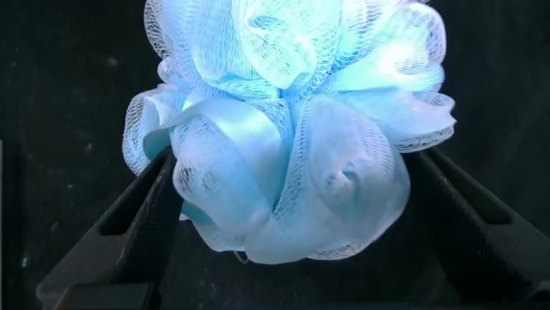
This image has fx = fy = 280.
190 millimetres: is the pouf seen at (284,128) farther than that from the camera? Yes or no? no
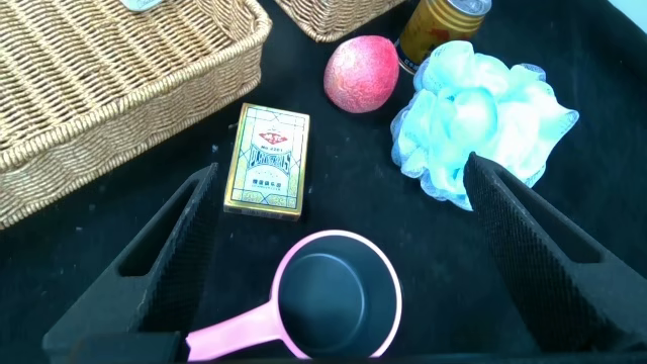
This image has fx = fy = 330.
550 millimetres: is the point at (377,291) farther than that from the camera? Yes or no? no
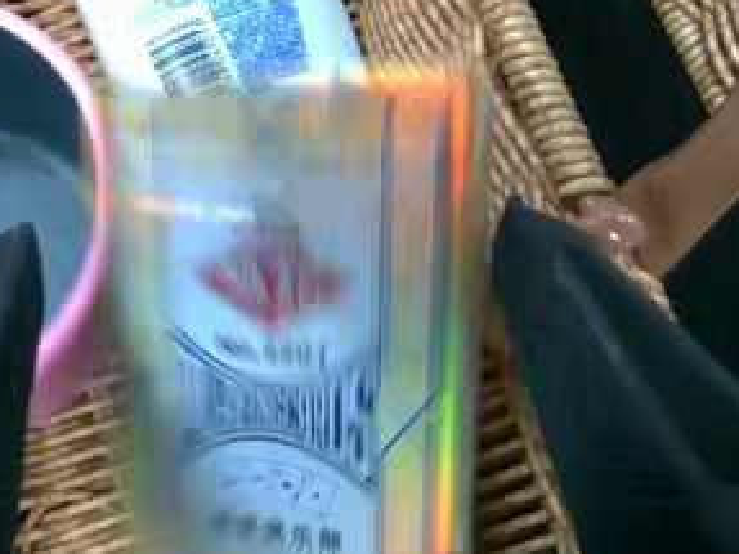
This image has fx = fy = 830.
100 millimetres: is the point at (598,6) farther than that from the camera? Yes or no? yes
